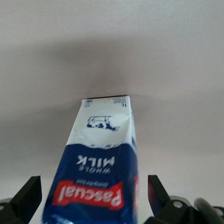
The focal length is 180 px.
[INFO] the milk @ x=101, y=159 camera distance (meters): 0.167
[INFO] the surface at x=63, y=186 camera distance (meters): 0.143
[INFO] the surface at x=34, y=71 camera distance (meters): 0.271
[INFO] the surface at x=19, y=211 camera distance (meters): 0.111
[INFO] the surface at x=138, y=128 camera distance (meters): 0.308
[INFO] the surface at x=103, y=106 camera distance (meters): 0.257
